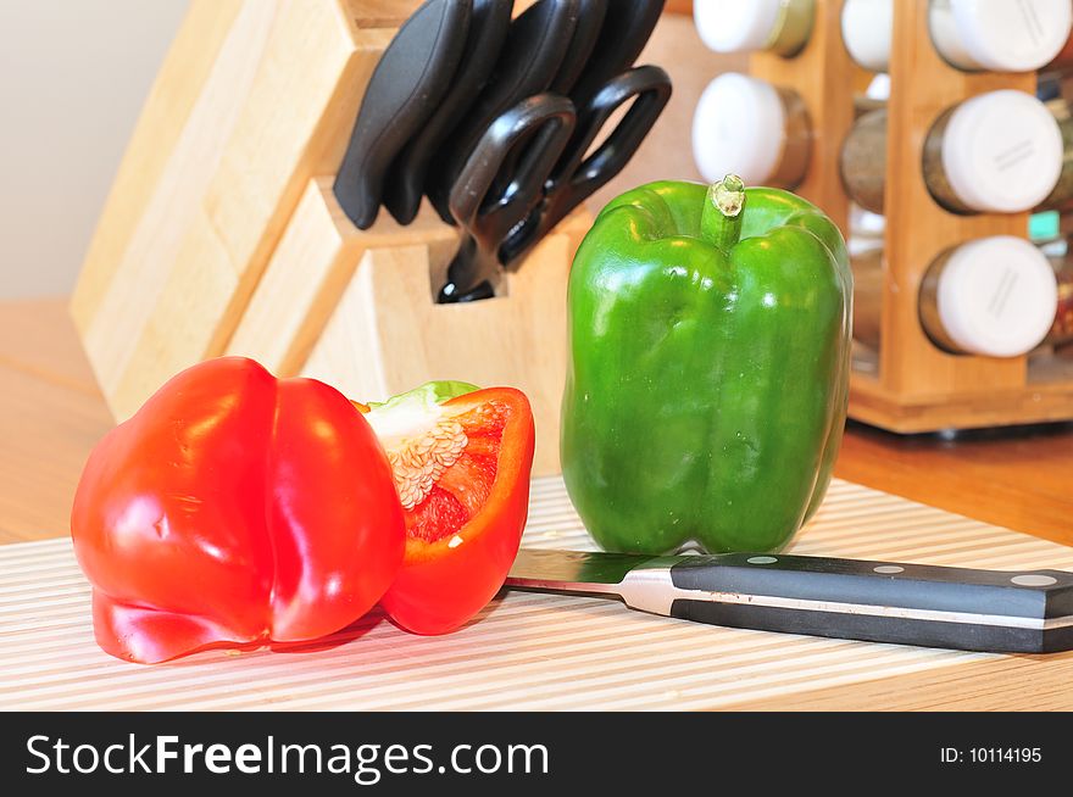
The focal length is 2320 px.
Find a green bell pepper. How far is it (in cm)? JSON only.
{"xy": [704, 366], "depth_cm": 69.5}
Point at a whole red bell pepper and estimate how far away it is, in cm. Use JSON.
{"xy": [234, 516], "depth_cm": 61.4}
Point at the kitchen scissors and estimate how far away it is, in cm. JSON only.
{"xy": [543, 173], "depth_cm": 73.9}
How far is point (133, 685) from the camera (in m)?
0.610
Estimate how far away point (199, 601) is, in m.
0.610
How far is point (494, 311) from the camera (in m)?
0.801
